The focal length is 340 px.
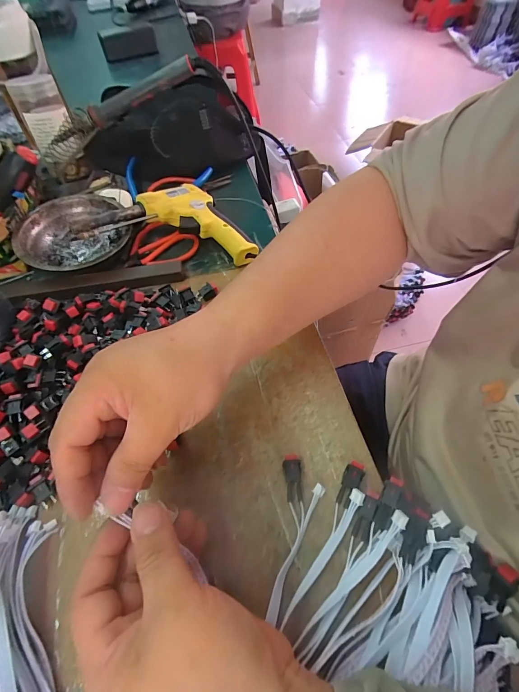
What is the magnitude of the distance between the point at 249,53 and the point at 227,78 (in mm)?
347

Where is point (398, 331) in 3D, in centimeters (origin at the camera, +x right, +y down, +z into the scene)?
(50.8, -5.4, 125.4)

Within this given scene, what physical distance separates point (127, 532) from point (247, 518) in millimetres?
88

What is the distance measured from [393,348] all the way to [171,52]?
1.069 m

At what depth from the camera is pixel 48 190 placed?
51.7cm

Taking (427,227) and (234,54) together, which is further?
(234,54)

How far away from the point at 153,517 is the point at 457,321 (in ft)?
0.926

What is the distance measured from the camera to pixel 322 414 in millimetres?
299

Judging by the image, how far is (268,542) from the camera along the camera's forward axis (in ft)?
0.808

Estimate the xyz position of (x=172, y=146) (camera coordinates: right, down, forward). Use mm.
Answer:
(-122, -279, 480)

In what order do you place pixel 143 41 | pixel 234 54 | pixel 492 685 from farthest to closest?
pixel 234 54, pixel 143 41, pixel 492 685

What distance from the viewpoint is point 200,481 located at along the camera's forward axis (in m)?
0.271

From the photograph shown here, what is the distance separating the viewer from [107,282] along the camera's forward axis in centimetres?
38.0

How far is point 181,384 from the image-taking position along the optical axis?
7.68 inches

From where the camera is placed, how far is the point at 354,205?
10.64 inches

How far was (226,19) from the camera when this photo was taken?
150.1cm

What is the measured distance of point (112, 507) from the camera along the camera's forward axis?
0.193 meters

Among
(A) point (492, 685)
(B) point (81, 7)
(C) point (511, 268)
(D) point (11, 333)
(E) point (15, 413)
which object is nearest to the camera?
(A) point (492, 685)

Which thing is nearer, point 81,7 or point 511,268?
point 511,268

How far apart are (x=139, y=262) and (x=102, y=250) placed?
0.044 metres

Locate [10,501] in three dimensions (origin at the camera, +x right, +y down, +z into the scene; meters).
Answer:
(-0.189, 0.119, 0.260)

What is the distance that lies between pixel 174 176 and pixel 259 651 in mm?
525

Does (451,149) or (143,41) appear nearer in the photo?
(451,149)
